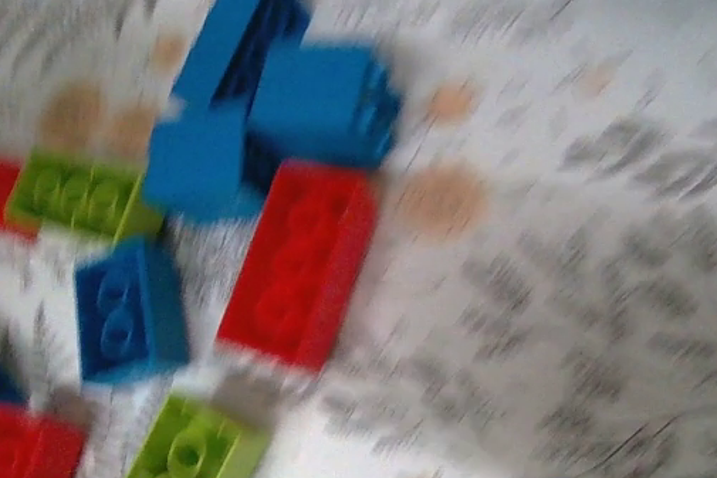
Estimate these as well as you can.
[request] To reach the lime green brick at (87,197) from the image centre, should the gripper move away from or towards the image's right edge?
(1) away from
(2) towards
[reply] (1)
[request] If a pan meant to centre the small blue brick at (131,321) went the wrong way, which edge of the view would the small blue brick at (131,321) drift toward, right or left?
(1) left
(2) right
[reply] (1)
